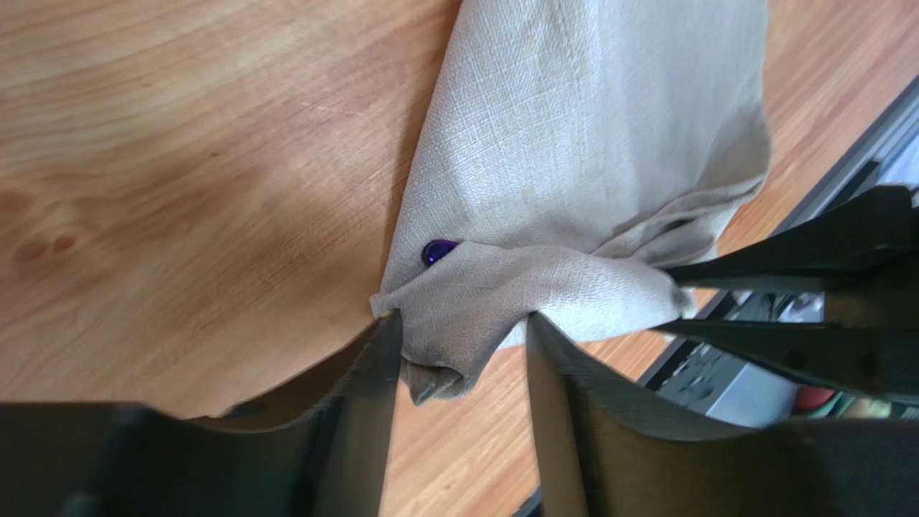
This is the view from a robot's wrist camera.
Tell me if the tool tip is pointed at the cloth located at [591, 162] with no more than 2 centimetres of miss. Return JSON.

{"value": false}

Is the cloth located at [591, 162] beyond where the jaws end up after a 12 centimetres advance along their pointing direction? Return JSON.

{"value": false}

